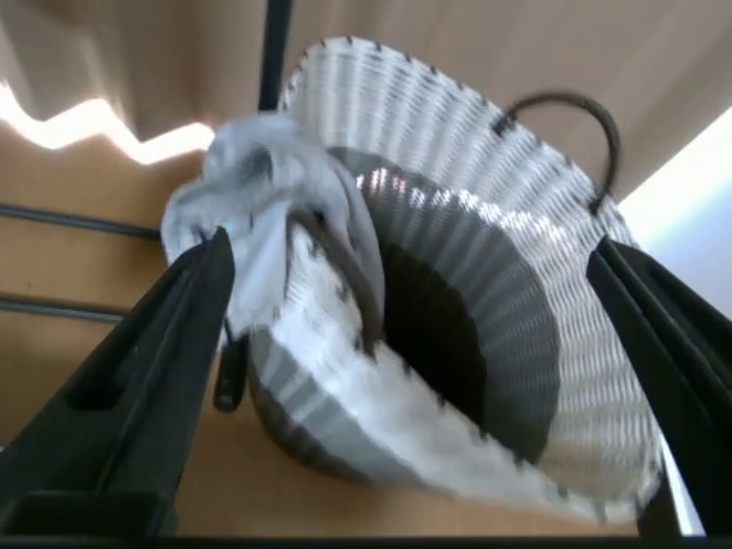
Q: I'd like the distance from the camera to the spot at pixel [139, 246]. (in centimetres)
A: 77.5 centimetres.
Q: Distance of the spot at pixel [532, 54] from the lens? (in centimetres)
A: Depth: 74.8 centimetres.
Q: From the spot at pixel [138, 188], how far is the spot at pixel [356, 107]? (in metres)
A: About 0.435 metres apart.
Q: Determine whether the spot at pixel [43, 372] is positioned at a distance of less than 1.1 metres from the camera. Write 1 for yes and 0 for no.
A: 1
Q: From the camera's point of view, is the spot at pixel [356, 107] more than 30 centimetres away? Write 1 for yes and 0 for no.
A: 1
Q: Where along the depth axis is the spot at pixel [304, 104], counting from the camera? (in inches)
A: Estimated at 21.3 inches.
